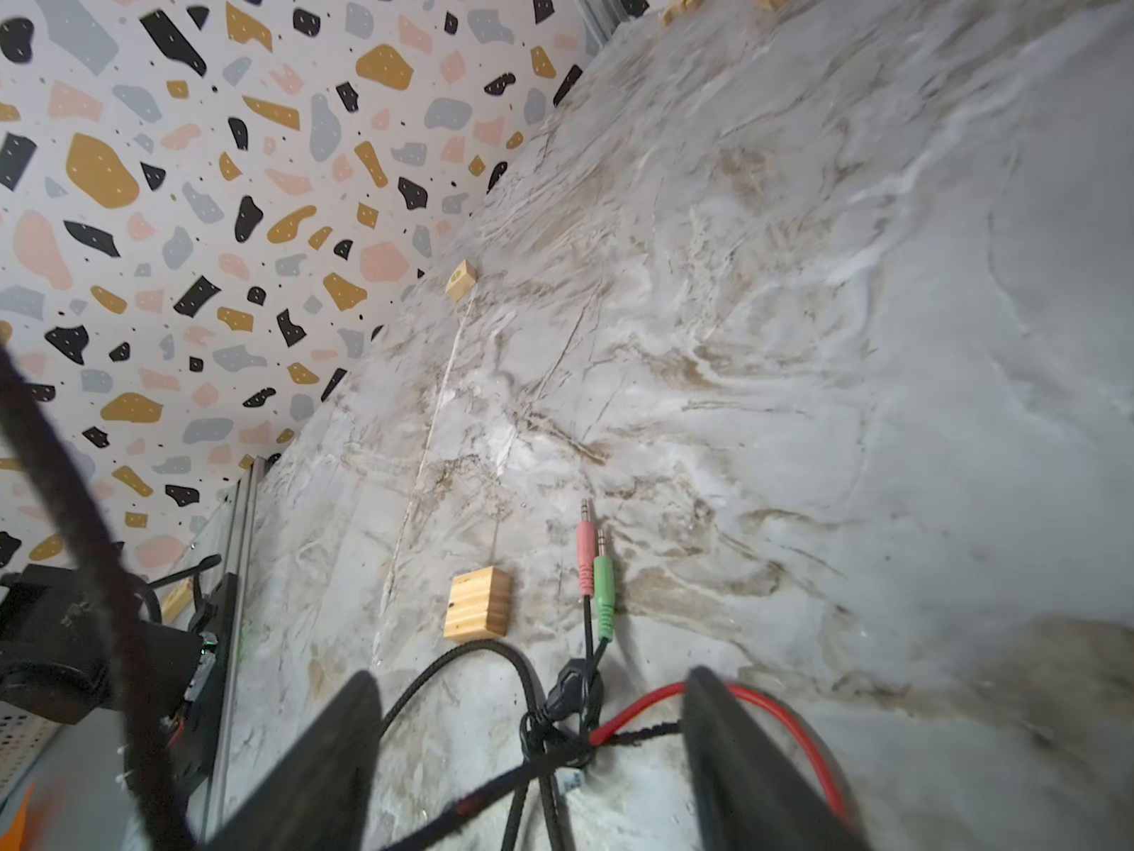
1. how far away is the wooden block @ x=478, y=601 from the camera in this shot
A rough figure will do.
9 in
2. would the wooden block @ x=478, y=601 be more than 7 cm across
no
